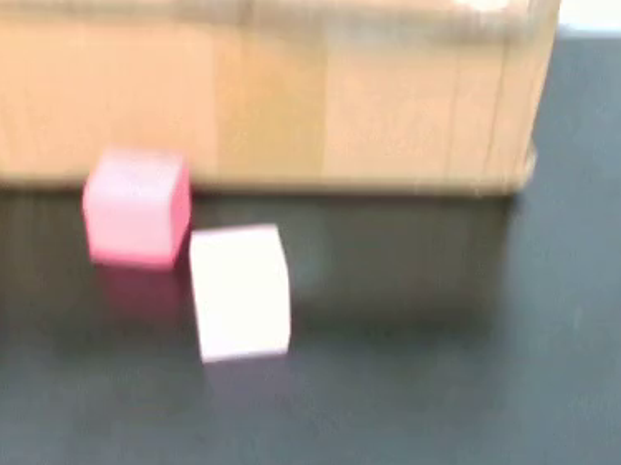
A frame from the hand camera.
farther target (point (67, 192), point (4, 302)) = point (67, 192)
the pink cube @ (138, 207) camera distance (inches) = 18.0
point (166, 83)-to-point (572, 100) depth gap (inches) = 4.9
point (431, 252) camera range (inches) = 19.1
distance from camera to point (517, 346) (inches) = 17.2
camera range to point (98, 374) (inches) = 16.2
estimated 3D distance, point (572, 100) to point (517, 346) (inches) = 8.5
